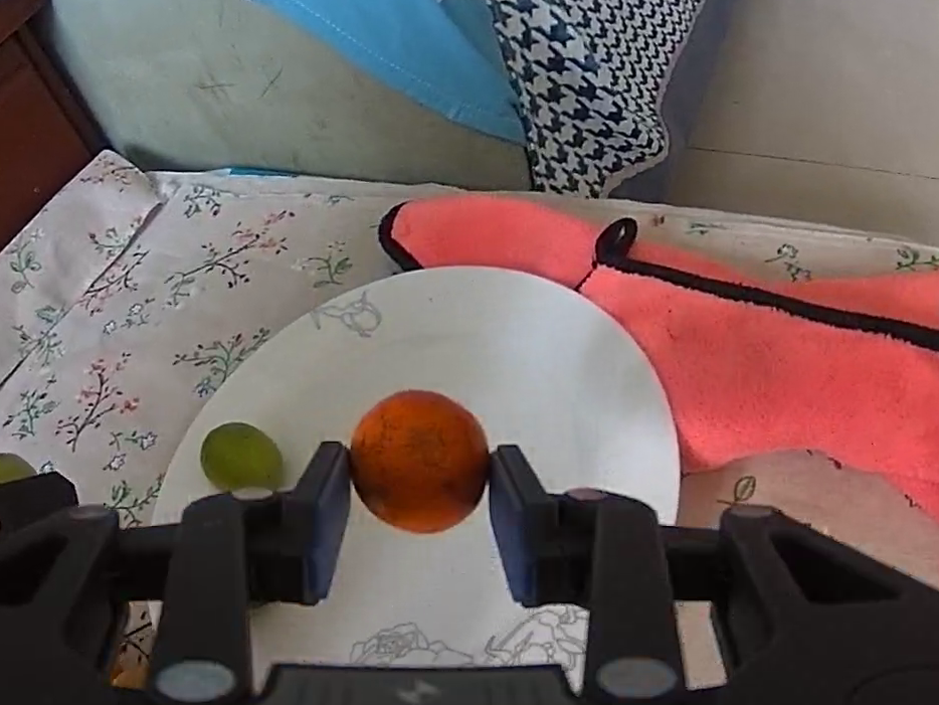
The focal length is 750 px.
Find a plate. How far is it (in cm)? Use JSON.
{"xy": [551, 378], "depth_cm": 26.9}
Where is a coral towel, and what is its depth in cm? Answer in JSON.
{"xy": [886, 373], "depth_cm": 18.9}
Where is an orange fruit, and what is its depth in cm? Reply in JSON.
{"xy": [416, 451], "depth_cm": 13.3}
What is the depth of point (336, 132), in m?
0.42
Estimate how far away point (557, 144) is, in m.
0.47
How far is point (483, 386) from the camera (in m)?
0.28
